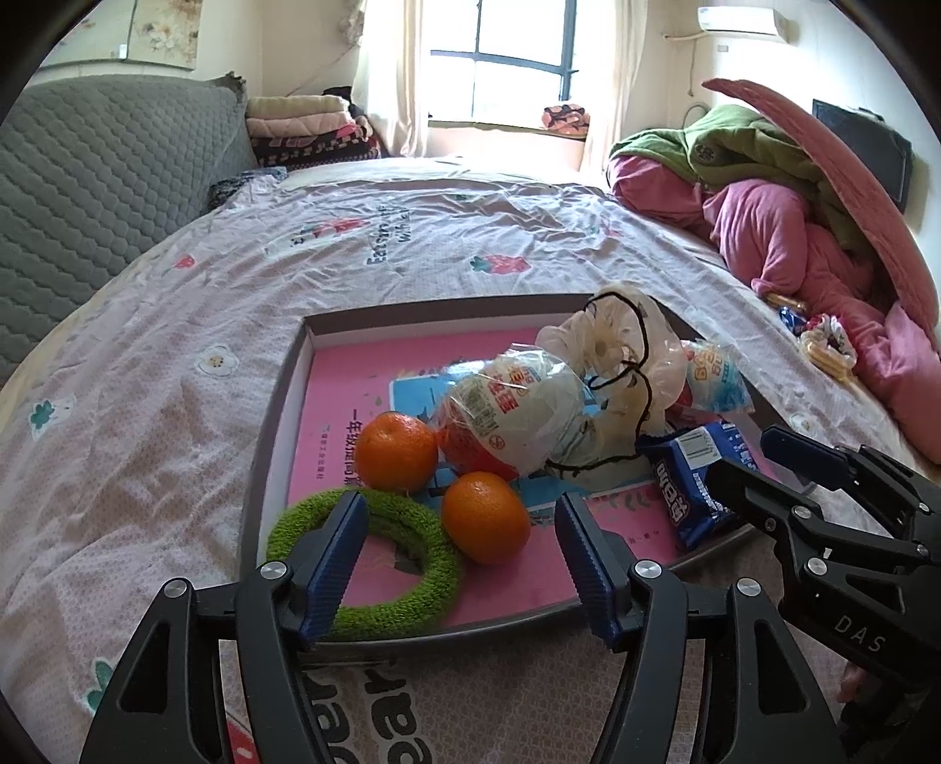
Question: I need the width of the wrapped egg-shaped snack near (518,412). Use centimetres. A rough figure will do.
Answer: 7 centimetres

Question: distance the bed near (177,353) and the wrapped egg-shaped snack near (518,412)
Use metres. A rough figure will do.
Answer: 0.29 metres

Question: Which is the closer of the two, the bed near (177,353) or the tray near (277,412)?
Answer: the tray

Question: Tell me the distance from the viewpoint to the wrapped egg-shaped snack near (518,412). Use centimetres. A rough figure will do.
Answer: 14 centimetres

